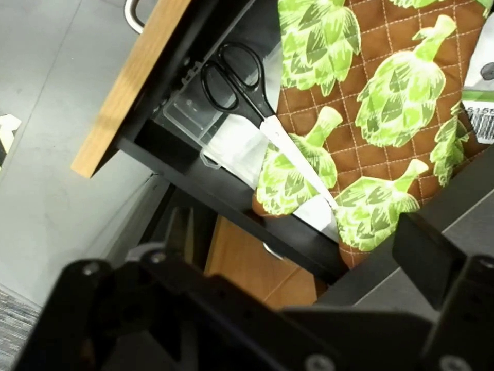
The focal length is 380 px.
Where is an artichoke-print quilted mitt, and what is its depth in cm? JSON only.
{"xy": [319, 26], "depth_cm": 27.6}
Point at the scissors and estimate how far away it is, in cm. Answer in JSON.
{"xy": [250, 106], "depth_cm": 35.5}
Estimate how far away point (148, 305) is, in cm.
11.4
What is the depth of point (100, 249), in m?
1.39
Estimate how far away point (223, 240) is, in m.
0.92
